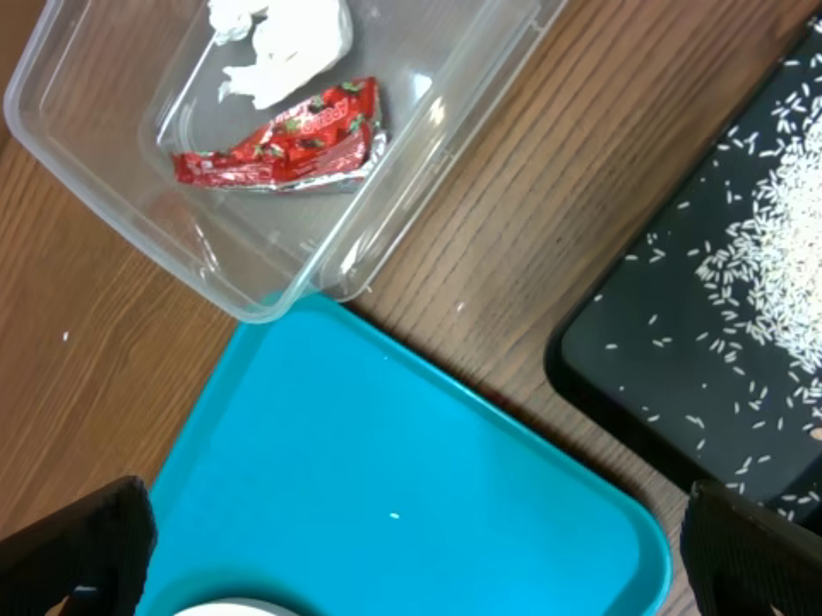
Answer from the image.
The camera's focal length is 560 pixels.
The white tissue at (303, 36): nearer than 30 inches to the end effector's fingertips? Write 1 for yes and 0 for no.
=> 1
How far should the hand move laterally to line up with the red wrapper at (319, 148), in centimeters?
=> 5.8 centimeters to the left.
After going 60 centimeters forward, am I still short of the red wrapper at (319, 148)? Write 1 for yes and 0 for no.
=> 0
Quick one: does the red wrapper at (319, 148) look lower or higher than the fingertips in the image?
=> Higher.
